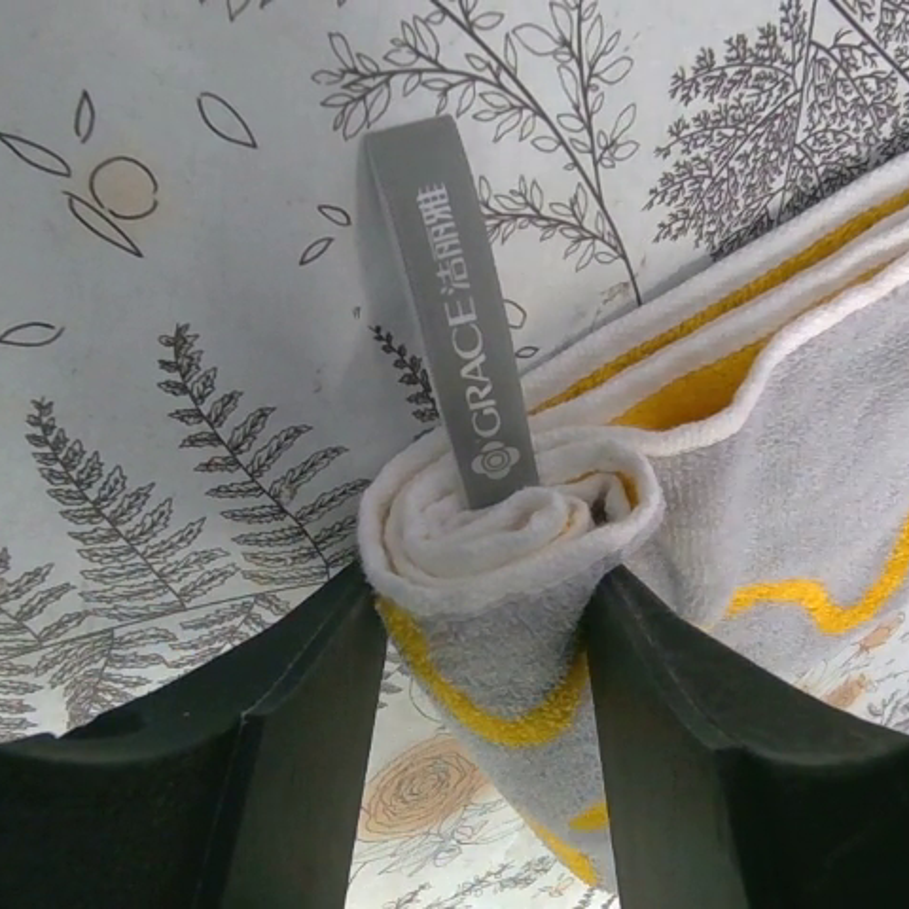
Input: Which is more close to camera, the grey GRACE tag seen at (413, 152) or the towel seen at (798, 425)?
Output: the grey GRACE tag
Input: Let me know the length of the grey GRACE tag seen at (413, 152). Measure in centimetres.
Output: approx. 6 centimetres
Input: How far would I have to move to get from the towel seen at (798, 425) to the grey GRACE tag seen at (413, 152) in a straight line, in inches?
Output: approx. 4 inches
